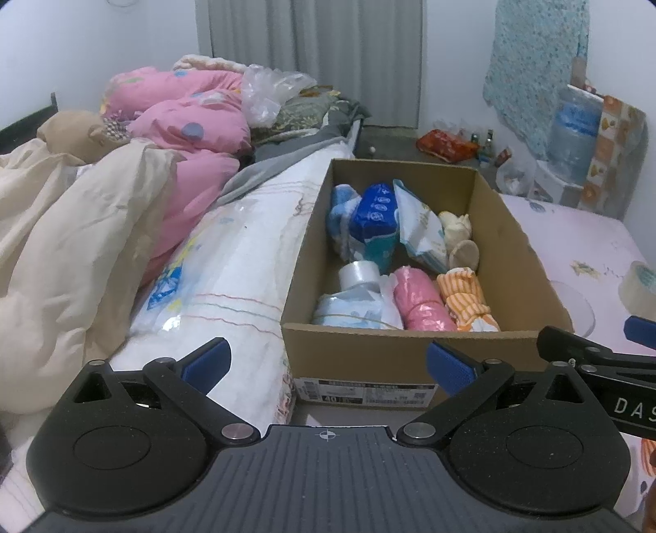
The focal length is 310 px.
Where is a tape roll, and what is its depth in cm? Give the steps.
Position in the image: (361, 277)
Endpoints: (339, 277), (379, 271)
Size in pixels = √((379 - 339)² + (277 - 271)²) = 40 px
Physical size ≈ 4.3 cm
Depth = focal length · physical size / size in pixels = 310 · 4.3 / 40 = 33.3 cm
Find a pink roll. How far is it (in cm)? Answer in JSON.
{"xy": [422, 304], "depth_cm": 29.4}
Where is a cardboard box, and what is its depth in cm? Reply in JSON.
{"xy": [529, 263], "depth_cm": 24.6}
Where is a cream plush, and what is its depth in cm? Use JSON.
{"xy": [455, 230], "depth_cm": 36.0}
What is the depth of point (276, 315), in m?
0.269
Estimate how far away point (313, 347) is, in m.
0.196
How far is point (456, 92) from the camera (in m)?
2.165
